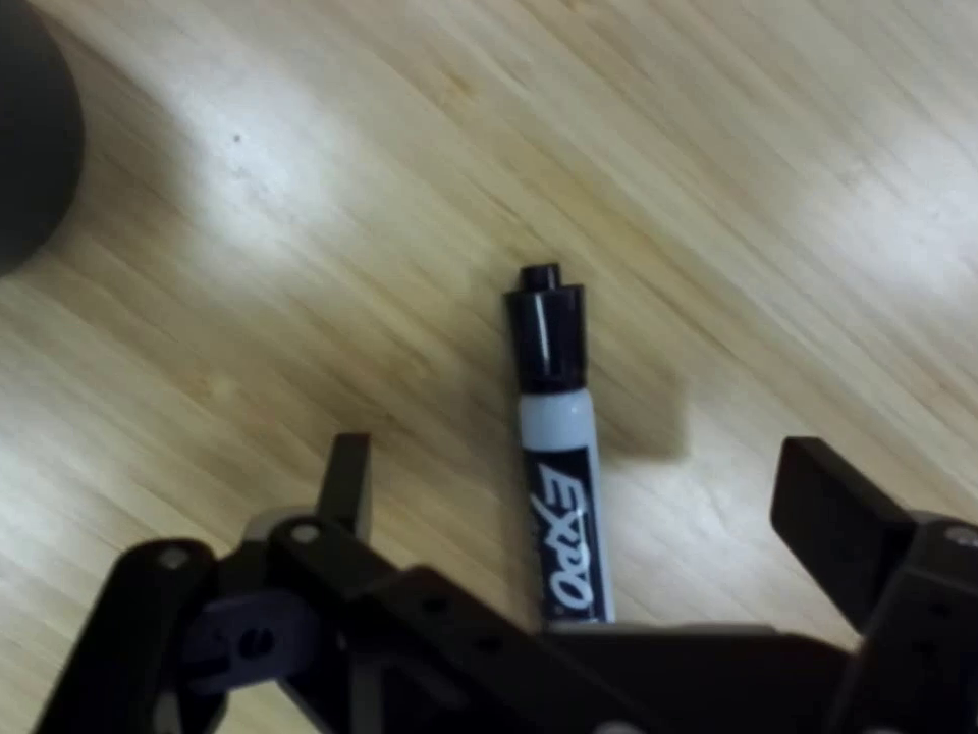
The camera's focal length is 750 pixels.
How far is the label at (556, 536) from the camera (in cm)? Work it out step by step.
Actual size: about 1.4 cm
Opposite edges: (534, 539), (597, 532)
Size in the image = sqrt((597 - 534)^2 + (539 - 532)^2) = 63 px
Distance from the camera = focal length * actual size / size in the image = 750 * 1.4 / 63 = 16.7 cm
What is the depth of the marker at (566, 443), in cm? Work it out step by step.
Actual size: about 1.6 cm
Opposite edges: (522, 448), (596, 441)
Size in the image = sqrt((596 - 522)^2 + (448 - 441)^2) = 74 px
Distance from the camera = focal length * actual size / size in the image = 750 * 1.6 / 74 = 16.2 cm
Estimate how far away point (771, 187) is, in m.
0.18
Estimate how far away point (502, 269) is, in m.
0.17
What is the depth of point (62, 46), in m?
0.16
